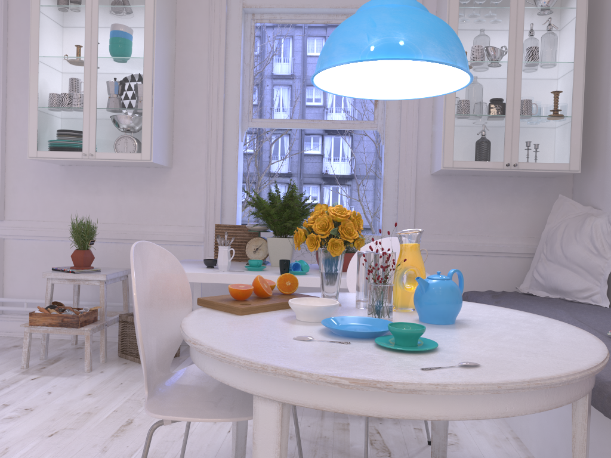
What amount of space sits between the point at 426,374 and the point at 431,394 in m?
0.06

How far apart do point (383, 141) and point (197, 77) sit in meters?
1.38

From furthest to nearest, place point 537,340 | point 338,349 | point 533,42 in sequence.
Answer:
point 533,42 > point 537,340 > point 338,349

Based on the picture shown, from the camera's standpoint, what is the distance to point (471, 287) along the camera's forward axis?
11.8 feet

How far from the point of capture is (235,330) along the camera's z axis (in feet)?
4.42

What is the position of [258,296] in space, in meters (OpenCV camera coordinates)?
(-0.15, 0.22, 1.73)

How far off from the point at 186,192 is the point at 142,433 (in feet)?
6.20

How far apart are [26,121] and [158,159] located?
1143 millimetres

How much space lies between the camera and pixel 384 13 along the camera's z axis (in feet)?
5.51

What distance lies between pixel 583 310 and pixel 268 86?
249cm

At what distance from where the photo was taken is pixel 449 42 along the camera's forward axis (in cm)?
168

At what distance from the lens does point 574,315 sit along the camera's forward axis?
257 cm

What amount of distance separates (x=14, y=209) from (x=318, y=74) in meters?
2.87

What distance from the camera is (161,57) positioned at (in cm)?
345

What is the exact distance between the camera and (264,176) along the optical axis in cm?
705

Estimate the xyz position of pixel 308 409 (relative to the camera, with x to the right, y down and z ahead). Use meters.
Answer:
(0.01, 0.87, 2.54)

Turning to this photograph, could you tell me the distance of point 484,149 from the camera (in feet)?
10.5

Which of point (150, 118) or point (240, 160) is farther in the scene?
point (240, 160)

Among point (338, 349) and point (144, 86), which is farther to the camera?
point (144, 86)

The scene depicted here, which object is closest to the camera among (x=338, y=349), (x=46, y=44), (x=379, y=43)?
(x=338, y=349)

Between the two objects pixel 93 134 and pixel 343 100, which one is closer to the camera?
pixel 93 134

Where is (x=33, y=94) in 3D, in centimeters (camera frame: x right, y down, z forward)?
(-173, -86, 338)

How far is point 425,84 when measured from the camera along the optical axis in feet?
6.85
